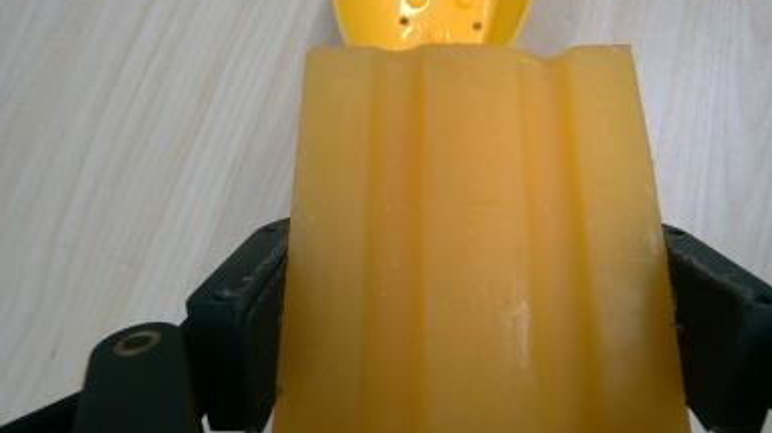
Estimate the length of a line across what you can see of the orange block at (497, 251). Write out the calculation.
Physical size ~ 6.8 cm
Edges: (289, 251), (666, 251)
Size in the image = 666 - 289 = 377 px
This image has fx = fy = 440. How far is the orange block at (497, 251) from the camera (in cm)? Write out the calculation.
Distance = focal length * physical size / size in the image = 440 * 6.8 / 377 = 7.9 cm
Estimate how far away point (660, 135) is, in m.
0.20
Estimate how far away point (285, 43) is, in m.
0.22
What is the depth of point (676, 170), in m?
0.19
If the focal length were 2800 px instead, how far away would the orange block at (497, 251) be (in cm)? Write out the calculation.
Distance = focal length * physical size / size in the image = 2800 * 6.8 / 377 = 50.5 cm
